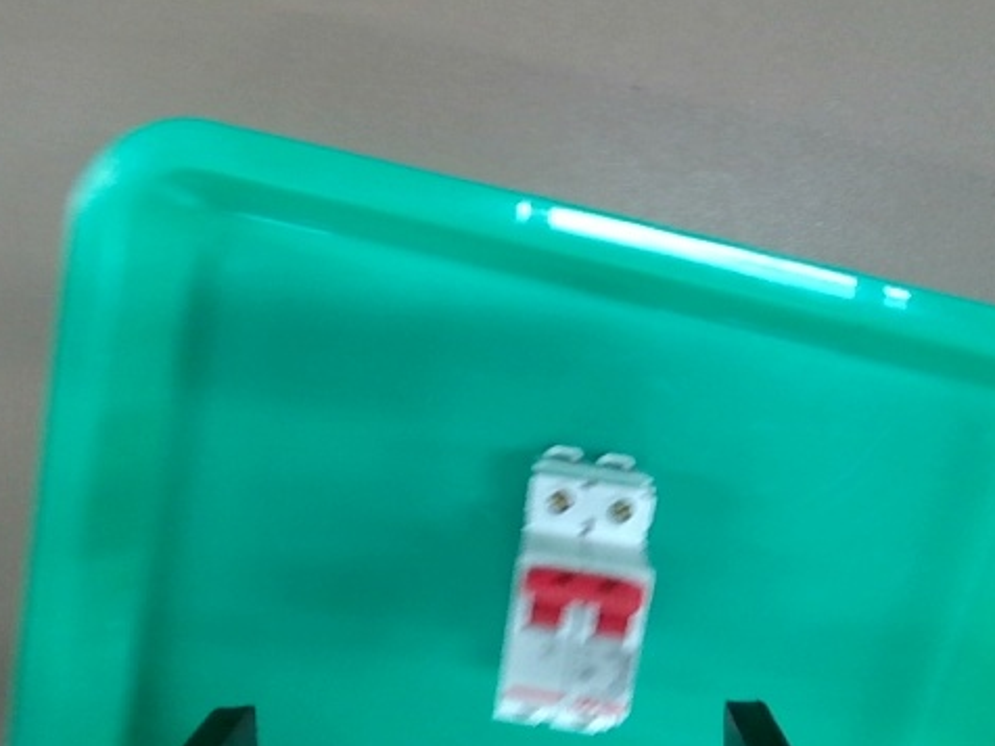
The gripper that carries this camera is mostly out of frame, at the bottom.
### how far do the fingers have to go forward to get to the green tray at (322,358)
Only counting the approach direction, the green tray is forward of the fingertip plane by 4.5 inches.

### The green tray: lateral and vertical shift needed to align the TCP?
The end effector points straight at the green tray after shifting 2.4 inches to the left and 2.7 inches up.

